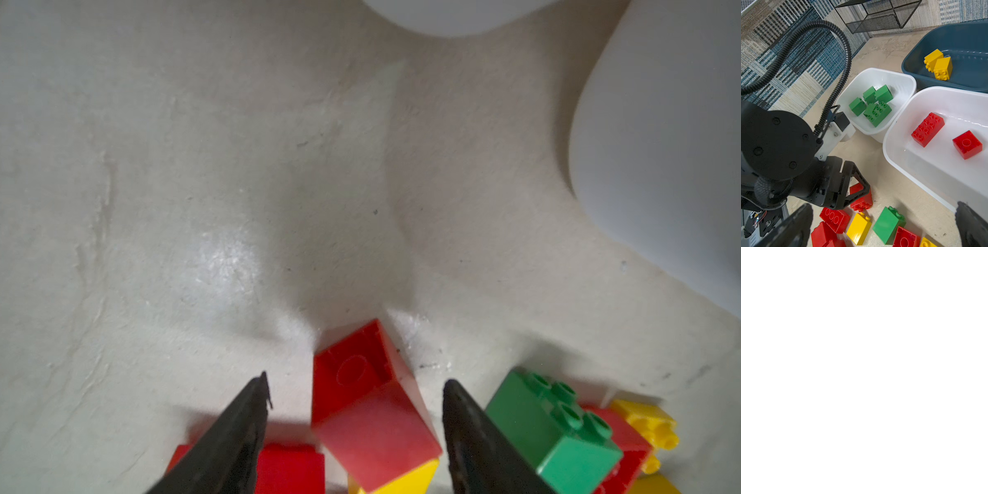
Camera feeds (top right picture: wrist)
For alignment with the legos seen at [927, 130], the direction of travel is right.
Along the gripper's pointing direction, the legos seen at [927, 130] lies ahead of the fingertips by 0.203 metres.
